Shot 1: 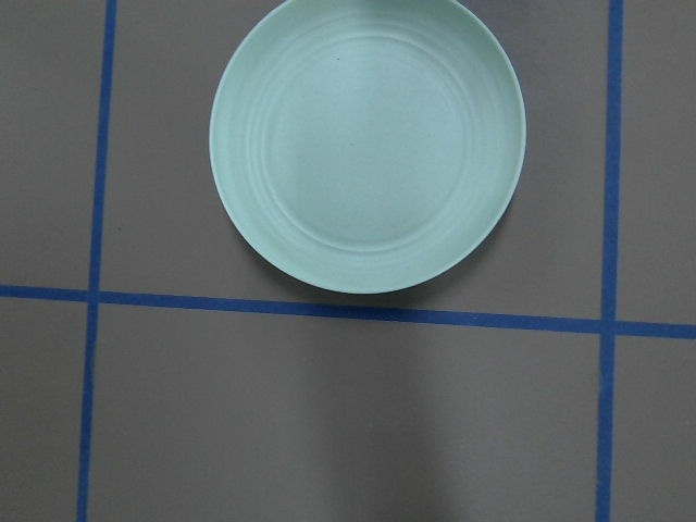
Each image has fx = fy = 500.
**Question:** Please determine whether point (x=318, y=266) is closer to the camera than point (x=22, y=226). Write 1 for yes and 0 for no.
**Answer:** 1

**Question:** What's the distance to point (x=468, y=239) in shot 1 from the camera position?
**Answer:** It's roughly 354 millimetres from the lens.

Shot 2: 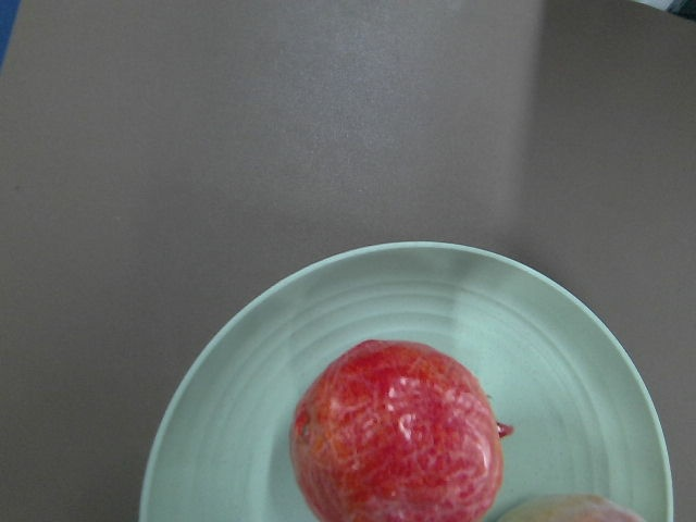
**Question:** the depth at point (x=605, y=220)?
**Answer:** Close to 267 millimetres.

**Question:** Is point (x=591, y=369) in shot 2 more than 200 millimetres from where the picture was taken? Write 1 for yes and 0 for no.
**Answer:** 1

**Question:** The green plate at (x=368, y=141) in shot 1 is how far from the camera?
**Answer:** 387 millimetres.

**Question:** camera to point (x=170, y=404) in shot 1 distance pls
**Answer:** Depth: 411 millimetres.

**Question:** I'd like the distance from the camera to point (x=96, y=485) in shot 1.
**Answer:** It's about 420 millimetres away.

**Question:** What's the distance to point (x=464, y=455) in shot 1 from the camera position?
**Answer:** Estimated at 375 millimetres.

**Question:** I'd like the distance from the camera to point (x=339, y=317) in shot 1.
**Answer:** 392 millimetres or so.

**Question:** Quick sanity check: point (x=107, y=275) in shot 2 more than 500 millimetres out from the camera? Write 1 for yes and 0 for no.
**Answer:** 0

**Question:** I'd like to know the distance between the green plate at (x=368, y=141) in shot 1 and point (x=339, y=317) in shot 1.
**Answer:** 138 millimetres or so.

